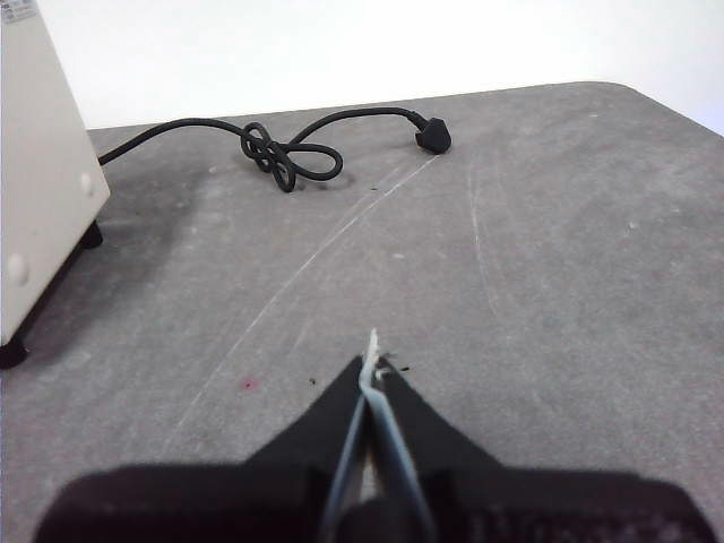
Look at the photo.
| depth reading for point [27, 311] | 0.305 m |
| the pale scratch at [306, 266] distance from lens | 0.378 m |
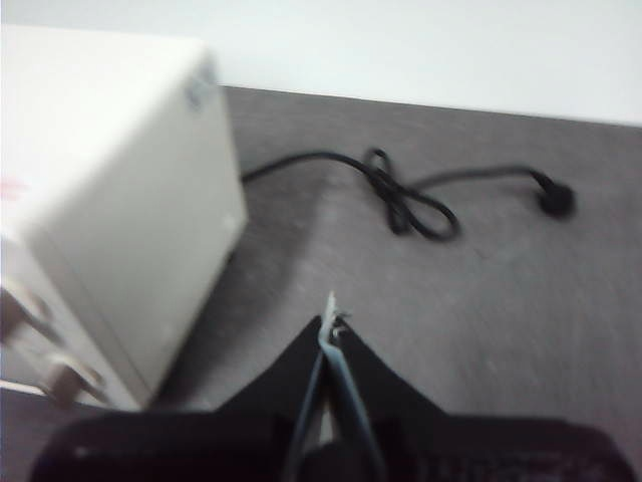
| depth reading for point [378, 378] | 0.092 m |
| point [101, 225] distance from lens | 0.228 m |
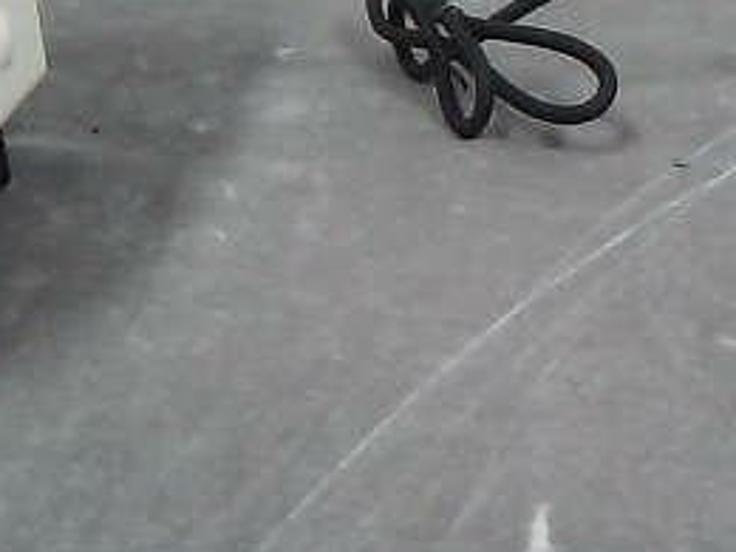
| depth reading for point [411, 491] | 0.315 m |
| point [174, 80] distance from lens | 0.539 m |
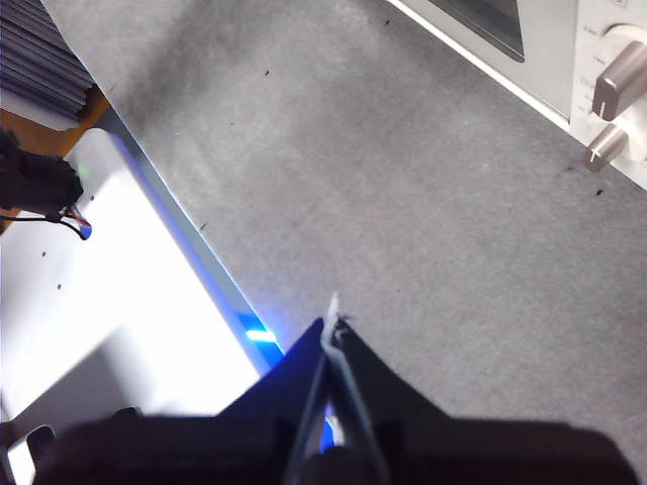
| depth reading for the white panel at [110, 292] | 0.474 m |
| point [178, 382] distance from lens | 0.424 m |
